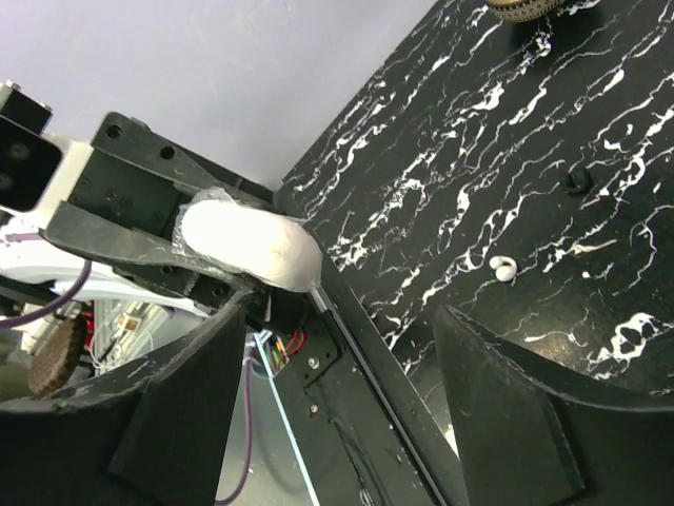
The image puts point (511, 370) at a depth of 3 in.
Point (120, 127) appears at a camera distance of 8 in.
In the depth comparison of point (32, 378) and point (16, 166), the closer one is point (16, 166).
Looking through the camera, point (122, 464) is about 3 in away.
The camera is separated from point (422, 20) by 26 in.
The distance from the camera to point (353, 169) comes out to 24 in.
